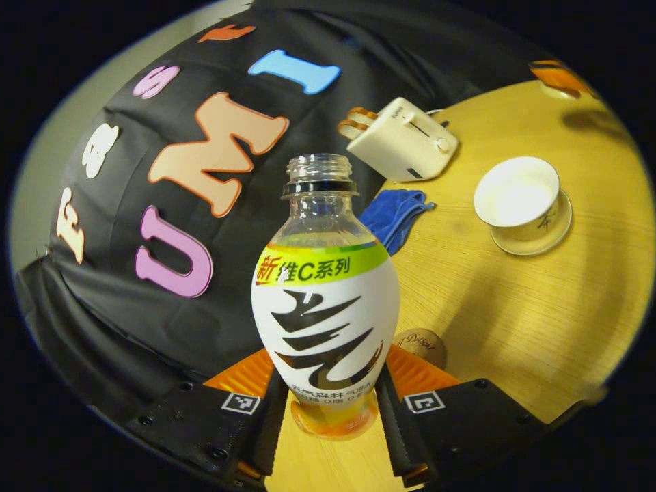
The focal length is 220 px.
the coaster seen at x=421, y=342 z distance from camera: 203 millimetres
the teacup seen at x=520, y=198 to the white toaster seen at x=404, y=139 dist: 258 millimetres
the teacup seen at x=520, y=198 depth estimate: 139 millimetres
